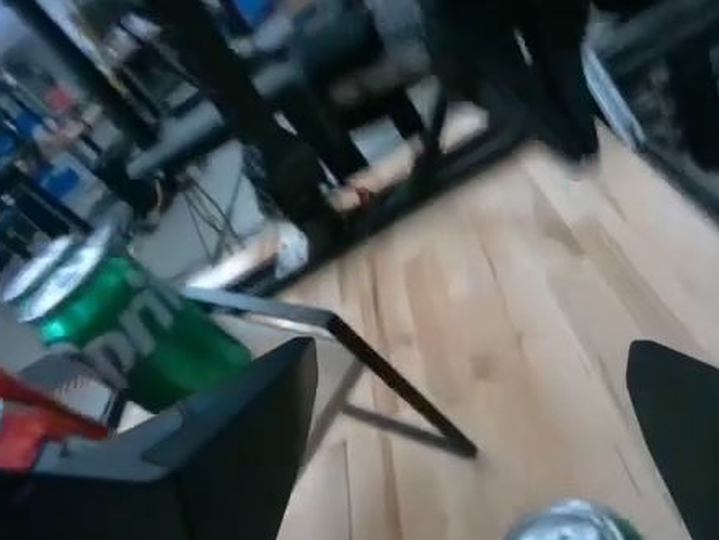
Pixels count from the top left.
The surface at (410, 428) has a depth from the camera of 44.0 cm.
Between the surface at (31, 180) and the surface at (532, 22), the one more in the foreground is the surface at (532, 22).
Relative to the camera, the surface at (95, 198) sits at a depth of 454.1 cm.
